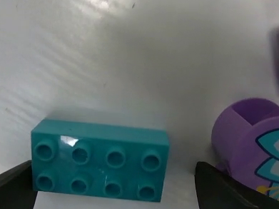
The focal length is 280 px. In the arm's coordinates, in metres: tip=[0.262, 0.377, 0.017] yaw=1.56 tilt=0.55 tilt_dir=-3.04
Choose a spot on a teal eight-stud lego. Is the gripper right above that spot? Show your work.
Teal eight-stud lego: at (99, 159)
Going straight down, the gripper lands at: (116, 168)
Offset right in the picture ≈ -0.005 m
Offset up in the picture ≈ 0.014 m
Picture right, in the arm's axes = (cos(yaw), sin(yaw)) = (cos(1.56), sin(1.56)) = (0.011, 1.000)
Picture up, in the arm's axes = (-sin(yaw), cos(yaw)) = (-1.000, 0.011)
Move = offset right · picture right + offset up · picture up = -0.005 · (0.011, 1.000) + 0.014 · (-1.000, 0.011) = (-0.014, -0.005) m
New position = tip + move = (0.262, 0.377) + (-0.014, -0.005) = (0.248, 0.372) m
Length of the move = √((-0.014)² + (-0.005)²) = 0.015 m
Lined up (within 0.02 m)? 0.015 < 0.02, so yes
